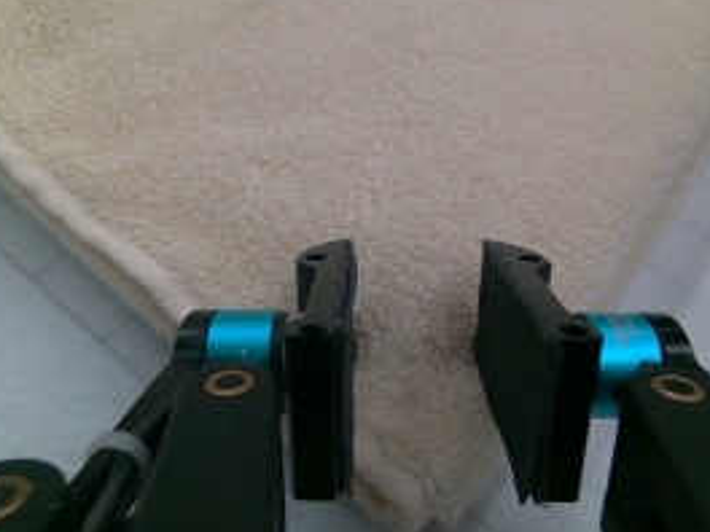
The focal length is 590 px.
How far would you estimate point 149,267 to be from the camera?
102 mm

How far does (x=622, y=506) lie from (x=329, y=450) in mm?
37

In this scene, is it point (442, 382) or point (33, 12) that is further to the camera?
point (33, 12)

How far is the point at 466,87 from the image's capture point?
157 mm

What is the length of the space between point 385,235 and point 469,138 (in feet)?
0.136

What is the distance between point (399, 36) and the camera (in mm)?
163

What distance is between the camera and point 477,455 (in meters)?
0.094

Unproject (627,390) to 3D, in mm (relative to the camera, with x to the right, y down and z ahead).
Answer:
(33, 15, 70)

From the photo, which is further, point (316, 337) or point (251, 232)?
point (251, 232)

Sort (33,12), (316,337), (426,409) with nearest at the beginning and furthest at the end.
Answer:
(316,337)
(426,409)
(33,12)

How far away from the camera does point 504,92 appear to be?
15.8 centimetres

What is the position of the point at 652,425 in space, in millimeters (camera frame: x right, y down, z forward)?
(33, 18, 63)

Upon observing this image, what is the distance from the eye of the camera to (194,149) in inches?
5.02

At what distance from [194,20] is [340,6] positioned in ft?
0.133

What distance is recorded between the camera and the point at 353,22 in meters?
0.163

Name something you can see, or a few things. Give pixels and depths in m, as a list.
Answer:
- towel (329, 114): 0.143 m

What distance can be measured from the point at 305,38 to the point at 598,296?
101 mm

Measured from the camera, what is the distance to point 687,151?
160mm
